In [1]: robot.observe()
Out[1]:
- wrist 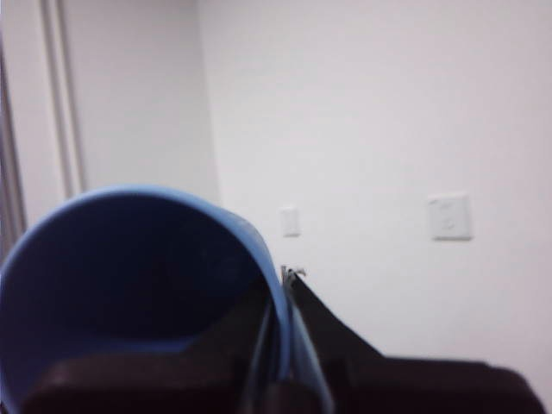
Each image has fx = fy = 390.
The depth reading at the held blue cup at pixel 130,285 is 0.16 m.
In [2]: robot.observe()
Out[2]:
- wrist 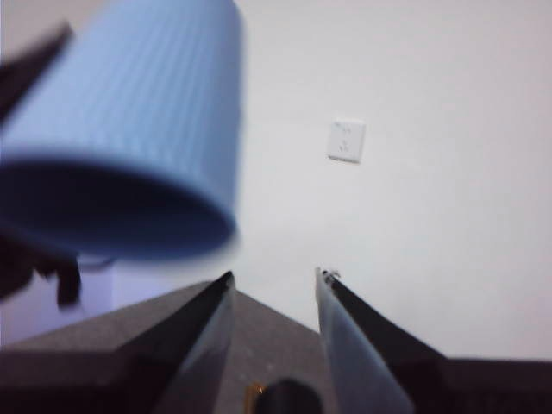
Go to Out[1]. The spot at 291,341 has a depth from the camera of 0.10 m.
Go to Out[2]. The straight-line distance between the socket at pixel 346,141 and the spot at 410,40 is 0.24 m.
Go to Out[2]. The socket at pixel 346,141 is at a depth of 0.89 m.
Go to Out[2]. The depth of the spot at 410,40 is 0.79 m.
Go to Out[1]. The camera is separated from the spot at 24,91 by 1.10 m.
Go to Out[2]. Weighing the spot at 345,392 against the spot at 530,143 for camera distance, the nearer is the spot at 345,392.
